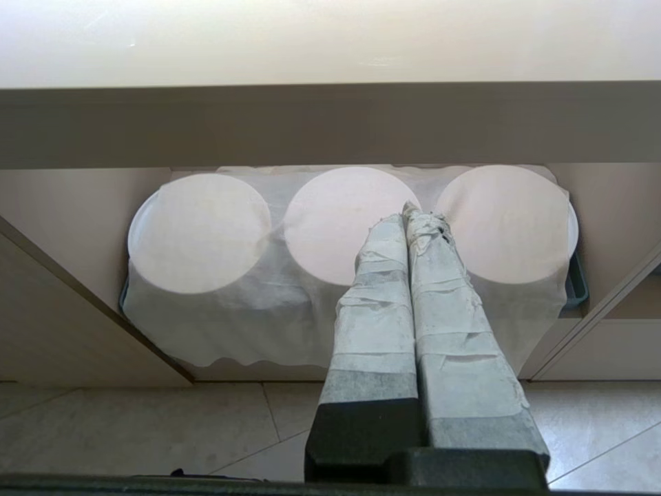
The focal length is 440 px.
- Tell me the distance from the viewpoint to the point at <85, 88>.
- 0.35 metres
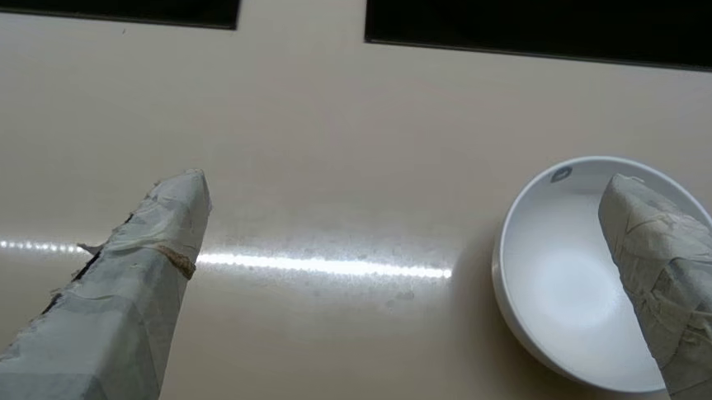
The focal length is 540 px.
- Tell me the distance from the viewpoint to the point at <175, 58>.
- 0.36 metres
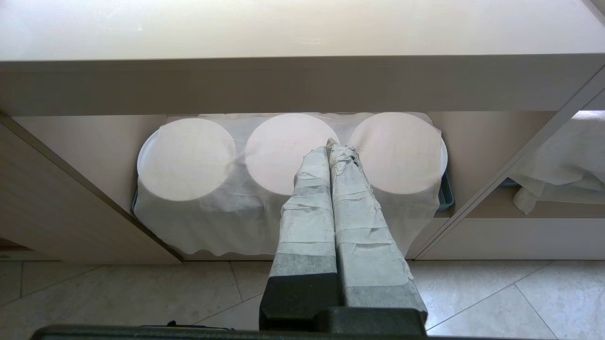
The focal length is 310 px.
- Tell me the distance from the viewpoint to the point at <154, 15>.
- 0.36 metres
